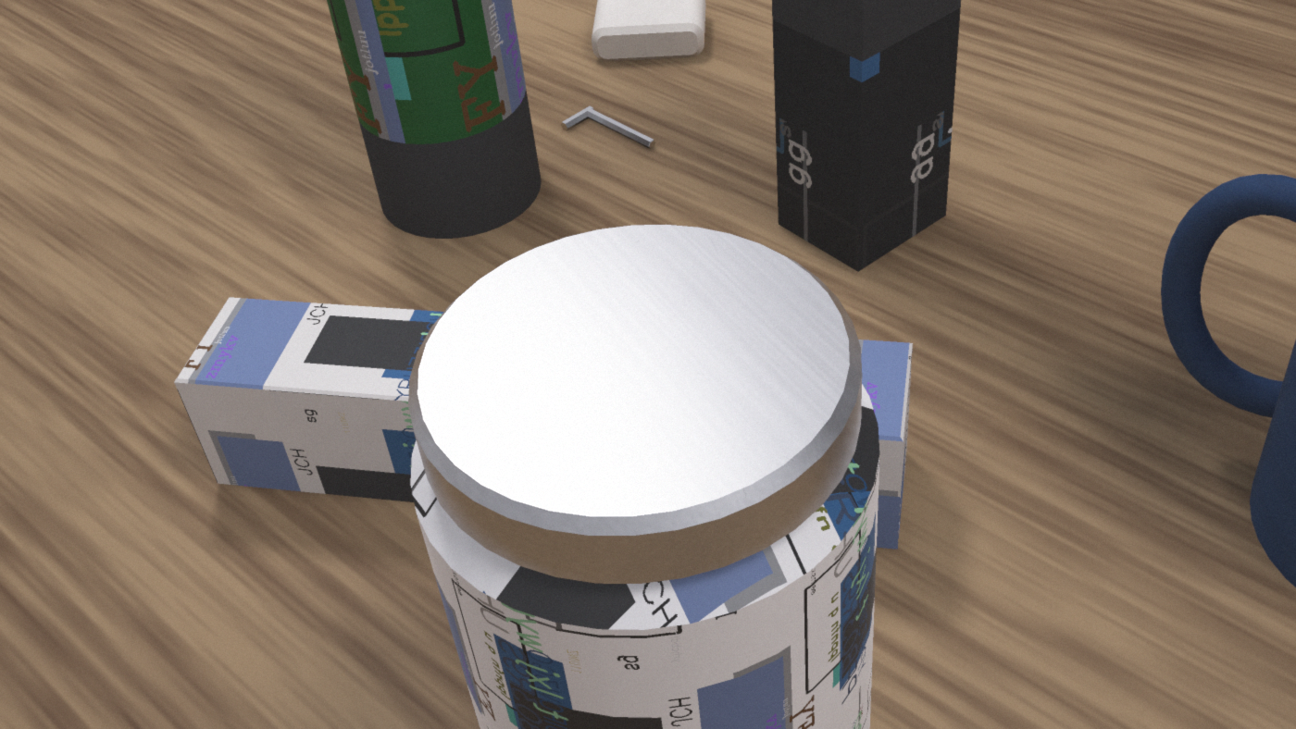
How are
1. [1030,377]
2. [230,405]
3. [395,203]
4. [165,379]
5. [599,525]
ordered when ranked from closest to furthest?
[599,525], [230,405], [1030,377], [165,379], [395,203]

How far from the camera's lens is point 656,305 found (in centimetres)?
23.7

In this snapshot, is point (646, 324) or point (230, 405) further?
point (230, 405)

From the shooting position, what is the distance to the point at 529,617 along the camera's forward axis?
0.710ft

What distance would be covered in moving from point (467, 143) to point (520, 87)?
2.9 centimetres

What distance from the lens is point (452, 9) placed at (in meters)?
0.440

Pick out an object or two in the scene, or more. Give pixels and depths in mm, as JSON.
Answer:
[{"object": "hex key", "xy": [607, 124], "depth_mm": 538}]

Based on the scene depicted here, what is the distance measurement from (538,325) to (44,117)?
43.1cm

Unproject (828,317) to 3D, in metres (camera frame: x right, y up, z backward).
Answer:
(0.030, 0.008, -0.231)

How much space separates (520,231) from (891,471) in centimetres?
19.3

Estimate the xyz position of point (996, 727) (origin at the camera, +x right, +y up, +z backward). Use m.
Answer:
(0.083, -0.086, -0.332)

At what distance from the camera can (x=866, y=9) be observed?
0.398 m

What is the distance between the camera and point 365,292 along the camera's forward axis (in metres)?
0.477

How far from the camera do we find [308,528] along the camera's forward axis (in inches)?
15.69

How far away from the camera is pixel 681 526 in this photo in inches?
7.95

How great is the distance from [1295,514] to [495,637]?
21.9 centimetres

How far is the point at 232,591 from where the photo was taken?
1.258ft

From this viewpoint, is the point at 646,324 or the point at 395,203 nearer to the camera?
the point at 646,324
